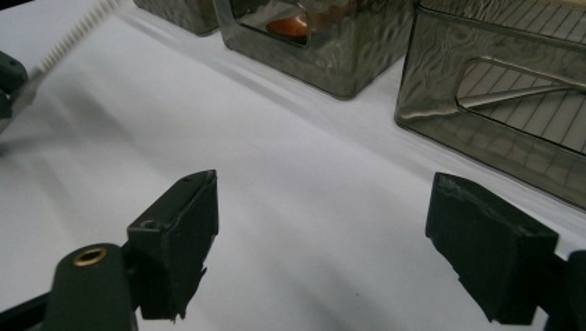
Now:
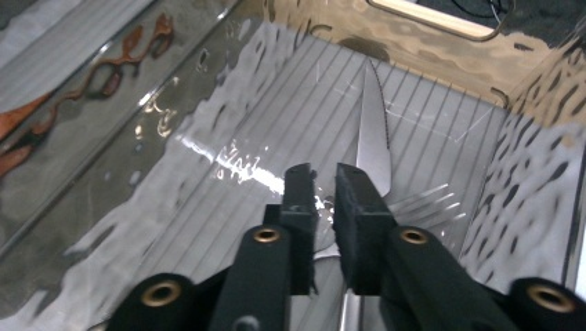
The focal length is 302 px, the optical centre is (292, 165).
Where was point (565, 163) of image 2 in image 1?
out of view
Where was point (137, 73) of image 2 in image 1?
out of view
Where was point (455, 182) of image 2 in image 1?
out of view
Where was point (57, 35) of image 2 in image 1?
out of view
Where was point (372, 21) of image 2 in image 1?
out of view
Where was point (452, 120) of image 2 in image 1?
out of view
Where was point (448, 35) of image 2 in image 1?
out of view
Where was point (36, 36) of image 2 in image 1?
out of view
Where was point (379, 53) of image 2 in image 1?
out of view
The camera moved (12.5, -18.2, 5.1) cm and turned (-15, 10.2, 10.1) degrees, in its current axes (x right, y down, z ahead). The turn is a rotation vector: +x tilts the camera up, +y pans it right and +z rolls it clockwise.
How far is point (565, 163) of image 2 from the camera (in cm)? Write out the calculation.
Match in image 1: out of view, so can't triangulate
Depth by eye ≈ 11.3 cm
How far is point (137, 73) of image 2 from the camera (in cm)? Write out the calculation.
Match in image 1: out of view, so can't triangulate
Depth by eye ≈ 14.4 cm
